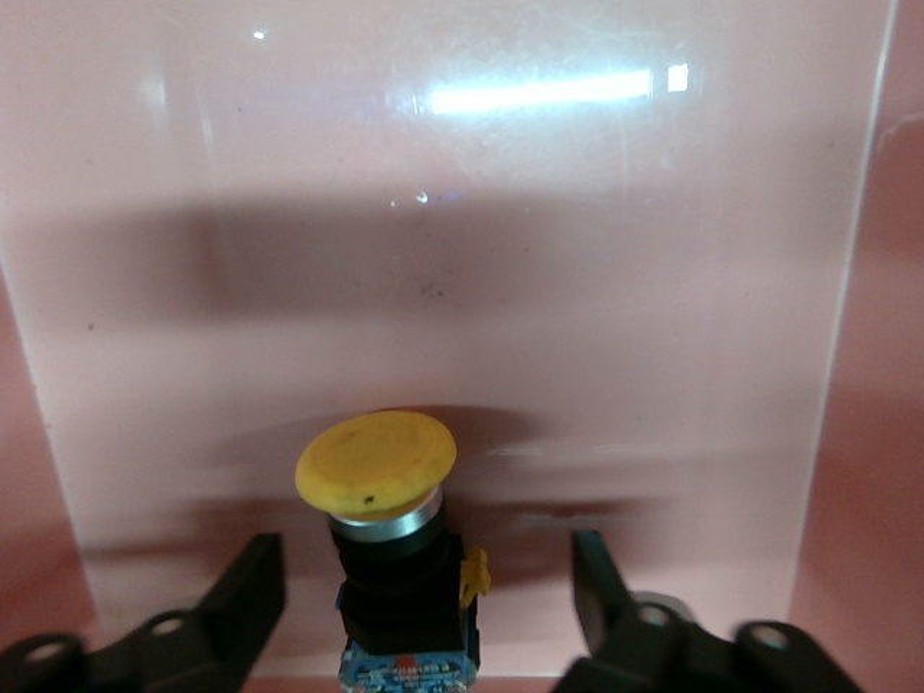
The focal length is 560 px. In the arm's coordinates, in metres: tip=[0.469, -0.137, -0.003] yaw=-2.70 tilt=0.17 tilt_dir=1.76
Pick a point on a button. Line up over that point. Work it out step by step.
Button: pixel (394, 556)
Where the gripper would land: (428, 552)
Gap right in the picture ≈ -0.005 m
Gap up in the picture ≈ 0.018 m
Picture right, in the arm's axes = (cos(yaw), sin(yaw)) = (cos(-2.70), sin(-2.70)) = (-0.904, -0.427)
Picture up, in the arm's axes = (-sin(yaw), cos(yaw)) = (0.427, -0.904)
Move = gap right * picture right + gap up * picture up = -0.005 * (-0.904, -0.427) + 0.018 * (0.427, -0.904) = (0.012, -0.014) m
Target = tip + move = (0.469, -0.137) + (0.012, -0.014) = (0.481, -0.151) m
Distance to move = sqrt(0.012^2 + (-0.014)^2) = 0.018 m
Already lined up (within 0.02 m)? 0.018 < 0.02, so yes
